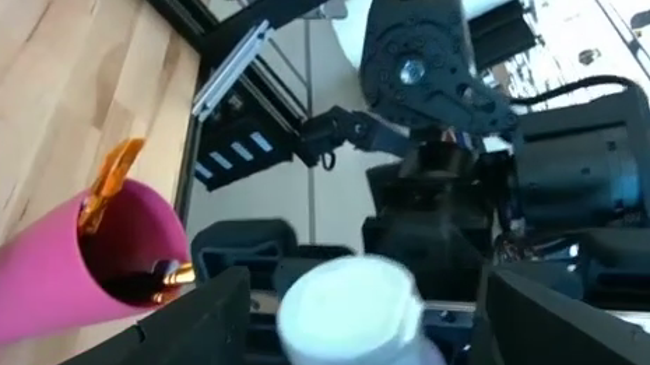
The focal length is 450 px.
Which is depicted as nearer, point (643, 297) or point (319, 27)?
point (643, 297)

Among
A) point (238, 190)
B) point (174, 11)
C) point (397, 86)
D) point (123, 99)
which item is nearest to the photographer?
point (397, 86)

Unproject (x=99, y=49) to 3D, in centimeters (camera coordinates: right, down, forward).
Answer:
(-22.6, -13.3, 46.1)

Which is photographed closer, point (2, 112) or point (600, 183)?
point (600, 183)

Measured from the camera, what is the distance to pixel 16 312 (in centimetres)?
23.9

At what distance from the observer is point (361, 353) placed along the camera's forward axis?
0.257 feet

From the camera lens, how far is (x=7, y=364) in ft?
0.93

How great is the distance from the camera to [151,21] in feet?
1.82

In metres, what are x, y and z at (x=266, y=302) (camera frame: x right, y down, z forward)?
(-0.025, 0.052, 0.194)

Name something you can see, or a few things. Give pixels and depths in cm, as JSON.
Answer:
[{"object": "white cap", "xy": [354, 337], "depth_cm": 8.0}]

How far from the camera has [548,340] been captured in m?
0.08

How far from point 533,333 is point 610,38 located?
4818mm

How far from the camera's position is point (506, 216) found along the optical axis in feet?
0.75

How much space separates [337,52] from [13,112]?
14.261 feet

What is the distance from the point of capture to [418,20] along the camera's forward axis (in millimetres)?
237

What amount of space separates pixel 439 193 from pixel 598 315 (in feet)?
0.41

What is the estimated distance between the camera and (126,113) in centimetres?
46.3

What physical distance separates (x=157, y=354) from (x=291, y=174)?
2.62 meters
